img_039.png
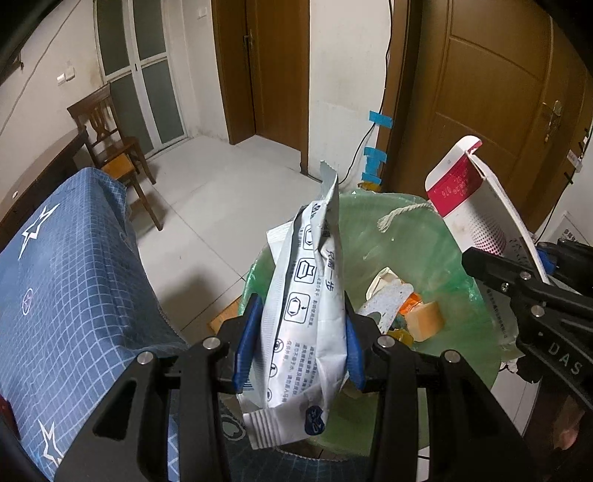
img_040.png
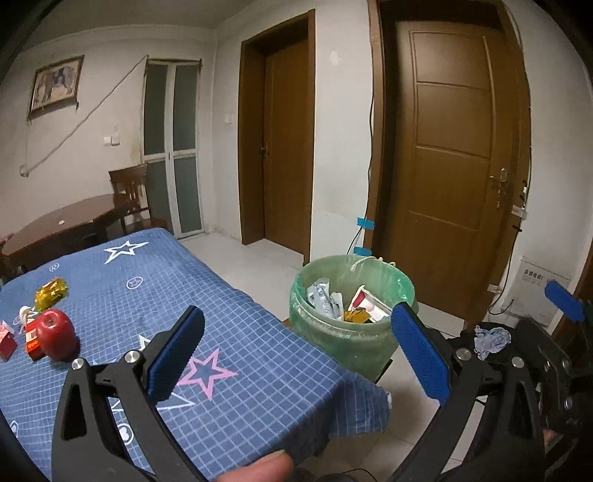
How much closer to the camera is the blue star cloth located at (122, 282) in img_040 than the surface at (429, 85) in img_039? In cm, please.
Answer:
45.6 centimeters
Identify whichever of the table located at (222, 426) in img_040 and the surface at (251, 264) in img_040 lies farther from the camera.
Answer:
the surface at (251, 264) in img_040
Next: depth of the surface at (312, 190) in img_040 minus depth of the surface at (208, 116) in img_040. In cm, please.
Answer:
-55.1 centimeters
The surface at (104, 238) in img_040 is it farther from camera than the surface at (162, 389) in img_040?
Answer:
yes
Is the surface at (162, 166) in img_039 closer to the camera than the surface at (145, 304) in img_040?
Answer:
no
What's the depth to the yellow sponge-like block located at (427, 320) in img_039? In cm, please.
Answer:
27.3 centimeters
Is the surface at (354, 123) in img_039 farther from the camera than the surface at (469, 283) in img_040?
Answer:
no
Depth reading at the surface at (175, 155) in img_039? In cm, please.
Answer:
189.6 centimeters
